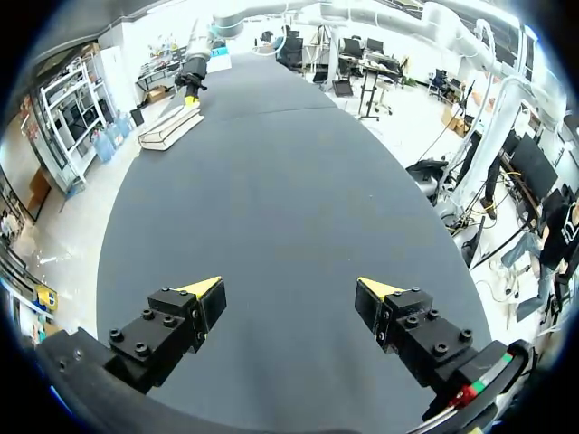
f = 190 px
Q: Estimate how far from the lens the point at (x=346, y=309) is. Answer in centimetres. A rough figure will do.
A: Maybe 22 cm.
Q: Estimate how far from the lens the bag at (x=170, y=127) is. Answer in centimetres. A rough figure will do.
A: Maybe 43 cm.
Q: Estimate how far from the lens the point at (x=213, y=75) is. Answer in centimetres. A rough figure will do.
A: Maybe 102 cm.
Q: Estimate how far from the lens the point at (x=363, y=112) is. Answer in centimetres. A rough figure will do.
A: Maybe 212 cm.
